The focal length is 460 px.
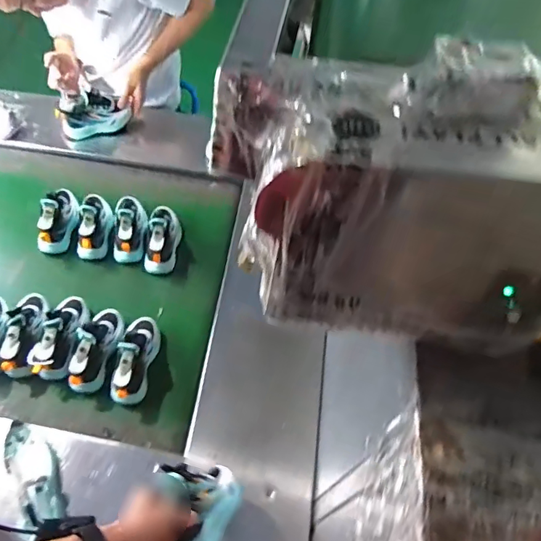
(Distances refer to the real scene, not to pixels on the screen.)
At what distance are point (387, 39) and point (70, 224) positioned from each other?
75.9 cm

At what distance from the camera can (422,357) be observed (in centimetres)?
52.8

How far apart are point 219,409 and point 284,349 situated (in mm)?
190

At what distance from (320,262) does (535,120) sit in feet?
0.59

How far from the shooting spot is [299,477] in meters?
0.81

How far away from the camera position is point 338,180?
0.38m

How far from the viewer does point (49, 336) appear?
2.778ft

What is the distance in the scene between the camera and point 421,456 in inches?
18.05

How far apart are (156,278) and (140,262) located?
0.180 feet

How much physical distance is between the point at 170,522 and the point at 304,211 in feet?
1.31

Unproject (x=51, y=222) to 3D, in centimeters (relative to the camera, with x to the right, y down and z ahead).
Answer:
(-50.7, -11.1, 103.8)

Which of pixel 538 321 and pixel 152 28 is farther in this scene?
pixel 152 28

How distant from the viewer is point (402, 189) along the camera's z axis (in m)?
0.70

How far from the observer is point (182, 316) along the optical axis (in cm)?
102.5

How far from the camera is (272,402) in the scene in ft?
2.98

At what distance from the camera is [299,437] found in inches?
34.14

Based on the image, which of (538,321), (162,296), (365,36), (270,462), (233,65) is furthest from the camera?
(162,296)

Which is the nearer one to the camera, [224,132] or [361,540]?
[224,132]

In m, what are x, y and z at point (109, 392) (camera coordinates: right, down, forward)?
(-0.325, 0.247, 0.874)

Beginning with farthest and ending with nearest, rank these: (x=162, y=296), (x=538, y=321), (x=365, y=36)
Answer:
(x=162, y=296)
(x=365, y=36)
(x=538, y=321)

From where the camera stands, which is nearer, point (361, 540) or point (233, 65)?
point (233, 65)

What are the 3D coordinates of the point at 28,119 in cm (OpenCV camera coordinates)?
(-70.5, -43.1, 133.9)

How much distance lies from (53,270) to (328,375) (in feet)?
2.21
